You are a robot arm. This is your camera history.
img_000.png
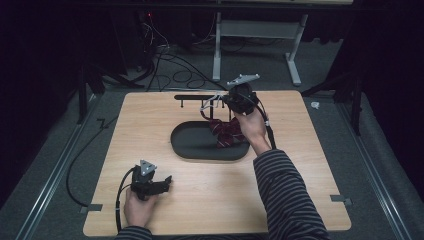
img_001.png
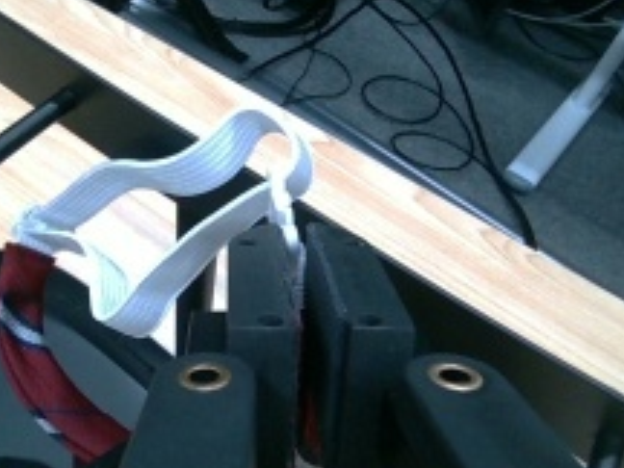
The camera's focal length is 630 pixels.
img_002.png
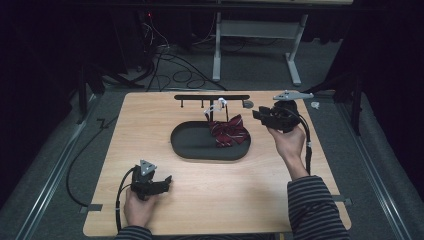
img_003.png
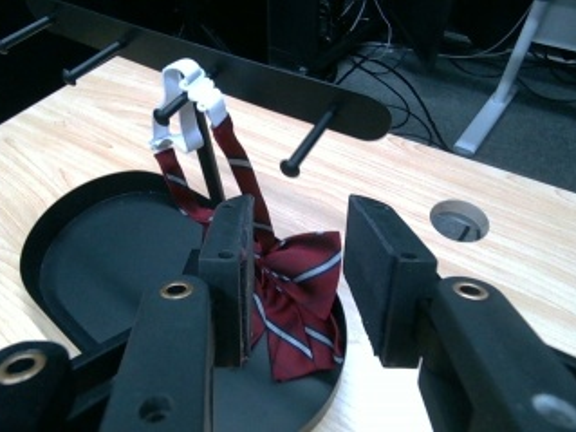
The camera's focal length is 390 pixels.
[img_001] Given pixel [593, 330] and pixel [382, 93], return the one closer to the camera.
It looks like pixel [593, 330] is nearer.
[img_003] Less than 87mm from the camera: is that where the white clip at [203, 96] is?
No.
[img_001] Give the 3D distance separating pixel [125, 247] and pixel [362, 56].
1344mm
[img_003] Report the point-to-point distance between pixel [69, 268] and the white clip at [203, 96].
It comes to 244mm.
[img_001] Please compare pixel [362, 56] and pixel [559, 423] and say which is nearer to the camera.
Pretty sure it's pixel [559, 423].
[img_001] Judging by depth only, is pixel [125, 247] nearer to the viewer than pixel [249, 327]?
No.
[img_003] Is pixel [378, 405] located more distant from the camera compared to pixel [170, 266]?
No.
